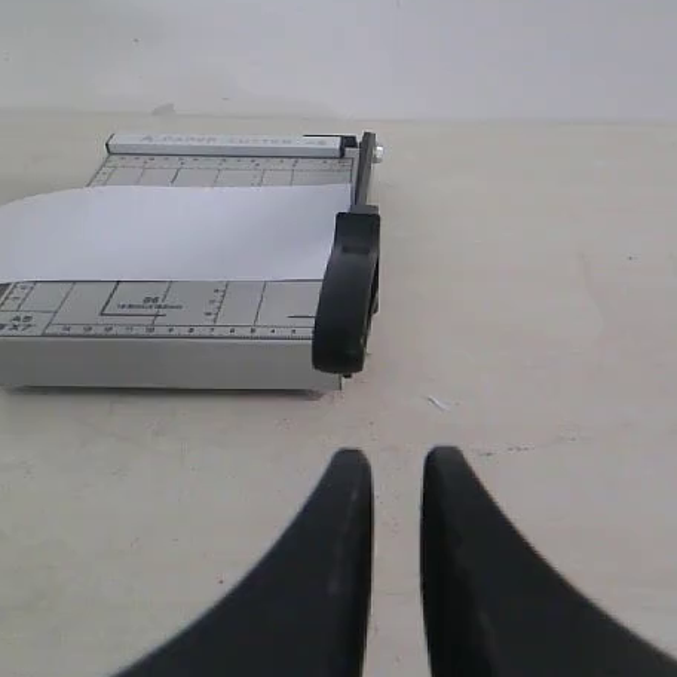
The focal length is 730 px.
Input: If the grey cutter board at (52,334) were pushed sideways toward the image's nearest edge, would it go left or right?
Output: left
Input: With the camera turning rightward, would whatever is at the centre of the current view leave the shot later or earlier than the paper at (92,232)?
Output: later
